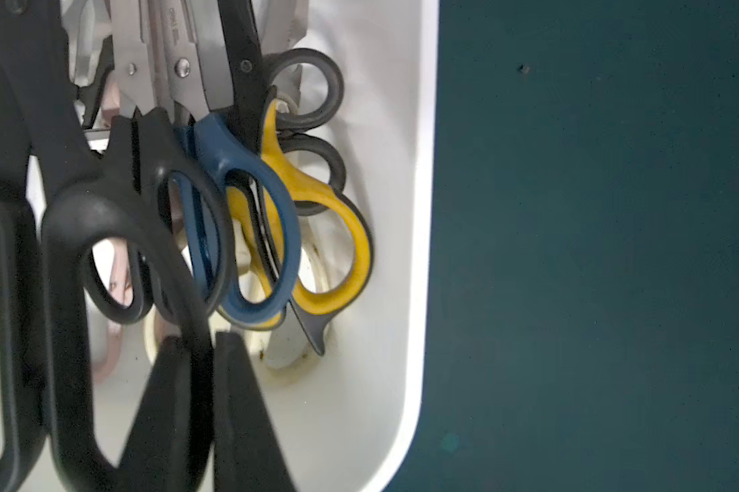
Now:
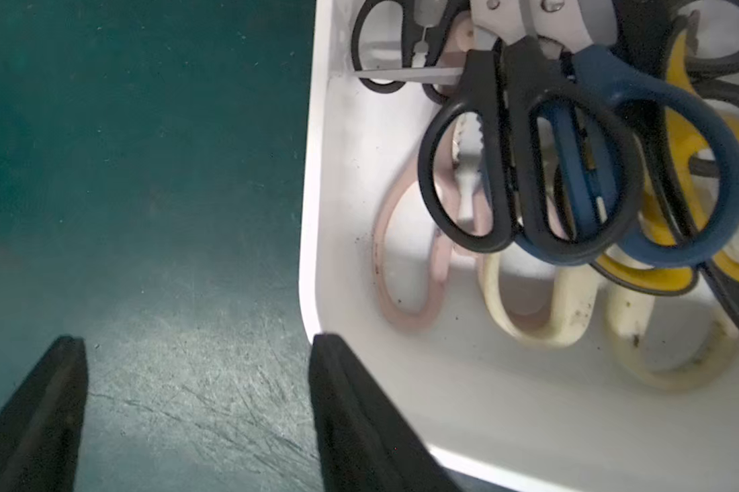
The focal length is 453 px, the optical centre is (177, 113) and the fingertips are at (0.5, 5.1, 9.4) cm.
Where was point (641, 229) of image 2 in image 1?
[239, 288]
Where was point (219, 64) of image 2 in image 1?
out of view
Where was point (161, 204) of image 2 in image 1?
out of view
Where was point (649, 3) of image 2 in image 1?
[252, 73]
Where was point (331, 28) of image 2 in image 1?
out of view
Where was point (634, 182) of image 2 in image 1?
[228, 250]
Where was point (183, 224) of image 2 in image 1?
out of view
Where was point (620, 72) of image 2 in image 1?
[224, 145]
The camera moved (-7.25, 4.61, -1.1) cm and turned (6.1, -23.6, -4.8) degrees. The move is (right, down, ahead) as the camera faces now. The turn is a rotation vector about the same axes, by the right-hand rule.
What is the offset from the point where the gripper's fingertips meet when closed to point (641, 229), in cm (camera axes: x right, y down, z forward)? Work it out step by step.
In image 1: (239, 288)
Lens distortion: small
Without the rotation = (239, 288) rotated by (-6.1, 23.6, 4.8) degrees = (441, 395)
Parallax in x = 441 - 641 = -200 px
Pixels from centre = 441 - 177 = 264 px
Depth = (focal length * move right - pixels from centre * move ahead) / parallax = (453 * (-7.25) - 264 * (-1.1)) / (-200) = (-3284.25 - (-290.4)) / (-200) = -2993.85 / (-200) = 15.0 cm
Right of the camera: about 15.4 cm
Down from the camera: about 3.6 cm
From the fingertips = (right, down, depth) - fingertips = (15.4, 3.6, 15.0) - (0.5, 5.1, 9.4) = (14.9, -1.5, 5.6) cm
Between the fingers? no
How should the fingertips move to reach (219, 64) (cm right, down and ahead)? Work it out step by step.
In image 1: out of view, so can't triangulate
Depth by eye: about 25.1 cm
Right of the camera = (x - centre x) * depth / focal length = (219 - 177) * 25.1 / 453 = 2.3 cm
Down from the camera = (y - centre y) * depth / focal length = (64 - 113) * 25.1 / 453 = -2.7 cm
From the fingertips = (right, down, depth) - fingertips = (2.3, -2.7, 25.1) - (0.5, 5.1, 9.4) = (1.8, -7.8, 15.7) cm
Between the fingers? no
